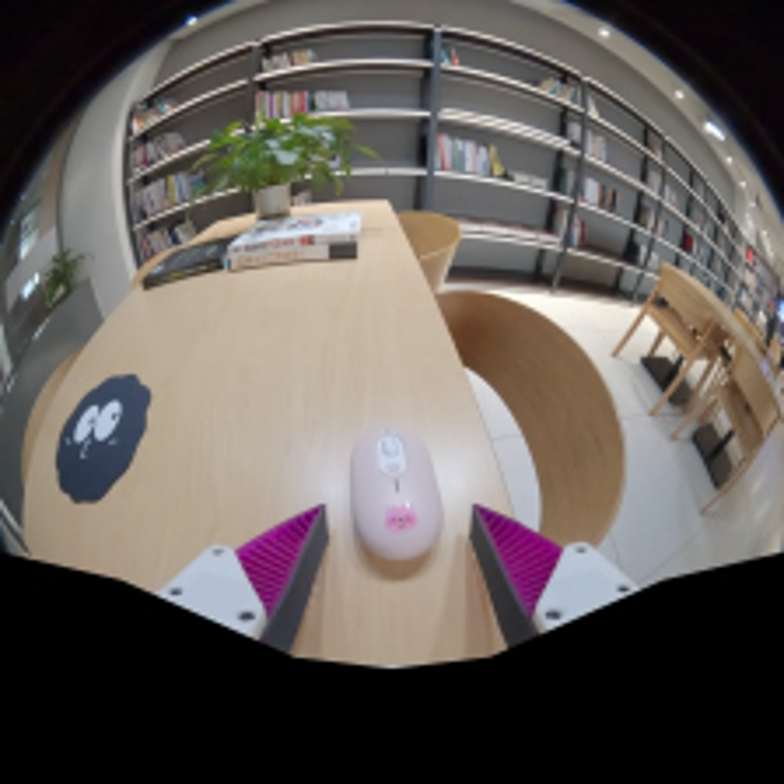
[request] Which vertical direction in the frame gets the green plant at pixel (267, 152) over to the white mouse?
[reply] Down.
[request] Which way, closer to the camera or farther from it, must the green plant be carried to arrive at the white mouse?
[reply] Closer.
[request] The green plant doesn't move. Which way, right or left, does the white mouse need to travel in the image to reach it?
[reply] Left.
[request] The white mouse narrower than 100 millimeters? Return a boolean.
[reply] True
